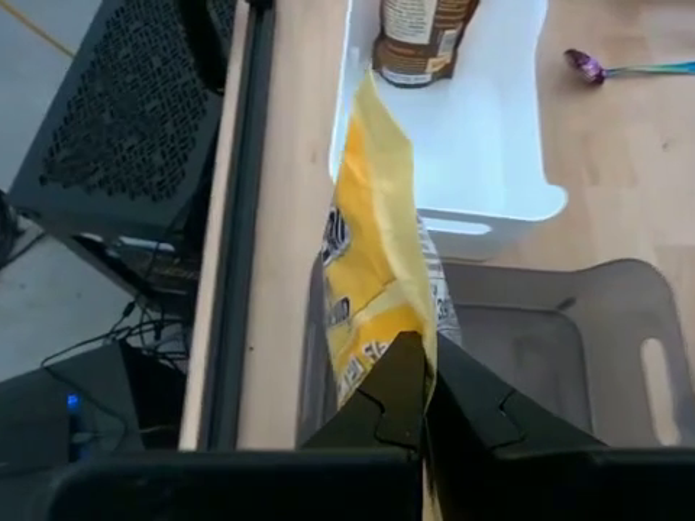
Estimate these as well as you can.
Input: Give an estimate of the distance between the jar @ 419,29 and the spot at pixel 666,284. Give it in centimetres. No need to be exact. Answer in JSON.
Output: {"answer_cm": 23}
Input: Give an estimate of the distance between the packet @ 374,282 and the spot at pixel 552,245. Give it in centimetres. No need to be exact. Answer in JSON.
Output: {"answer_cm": 28}
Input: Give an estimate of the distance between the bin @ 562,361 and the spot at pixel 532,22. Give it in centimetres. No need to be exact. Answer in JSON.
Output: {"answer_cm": 24}
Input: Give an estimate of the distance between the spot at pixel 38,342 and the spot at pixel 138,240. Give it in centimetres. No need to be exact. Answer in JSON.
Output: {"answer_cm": 65}
